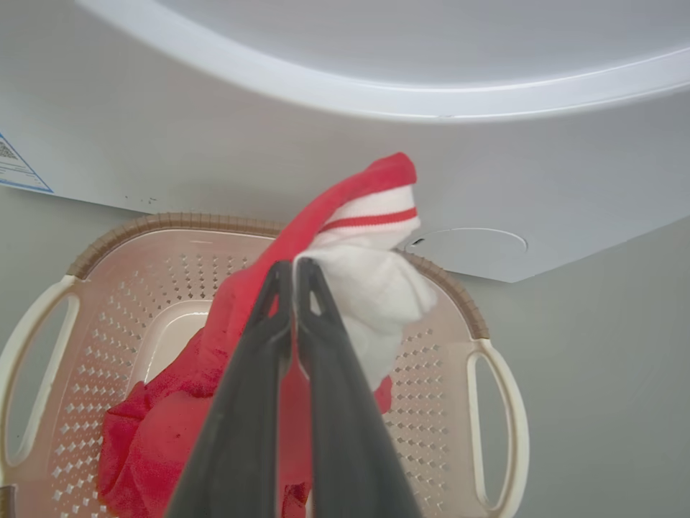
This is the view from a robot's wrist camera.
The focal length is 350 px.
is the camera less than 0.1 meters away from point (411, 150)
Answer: no
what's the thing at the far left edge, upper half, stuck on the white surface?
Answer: a blue and white sticker
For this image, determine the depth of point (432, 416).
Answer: 0.306 meters from the camera.
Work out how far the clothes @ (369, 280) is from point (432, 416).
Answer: Roughly 0.245 meters.
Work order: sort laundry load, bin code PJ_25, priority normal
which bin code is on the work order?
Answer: PJ_25
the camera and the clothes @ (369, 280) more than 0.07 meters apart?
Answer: yes
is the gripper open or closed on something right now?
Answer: It's closed, pinching a piece of fabric.
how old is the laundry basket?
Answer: Can't tell its age from the photo.
